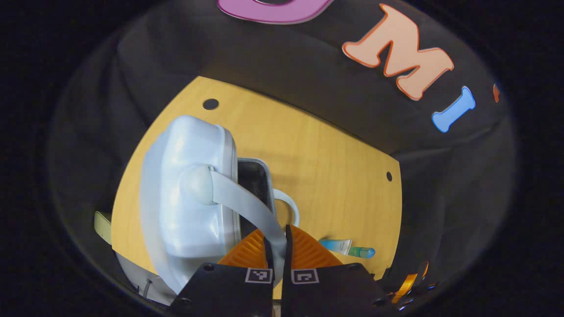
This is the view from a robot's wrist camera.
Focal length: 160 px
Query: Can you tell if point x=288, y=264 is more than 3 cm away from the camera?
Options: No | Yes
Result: Yes
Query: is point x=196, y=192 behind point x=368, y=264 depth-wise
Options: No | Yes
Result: No
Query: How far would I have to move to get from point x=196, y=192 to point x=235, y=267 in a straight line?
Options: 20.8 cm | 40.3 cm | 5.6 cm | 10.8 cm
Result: 5.6 cm
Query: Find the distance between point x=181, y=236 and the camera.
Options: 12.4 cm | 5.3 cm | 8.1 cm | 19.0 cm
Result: 8.1 cm
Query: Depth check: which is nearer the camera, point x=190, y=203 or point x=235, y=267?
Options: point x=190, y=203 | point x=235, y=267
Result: point x=235, y=267
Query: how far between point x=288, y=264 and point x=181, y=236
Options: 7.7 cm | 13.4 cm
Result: 7.7 cm
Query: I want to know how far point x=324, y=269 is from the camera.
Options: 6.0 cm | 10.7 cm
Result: 6.0 cm
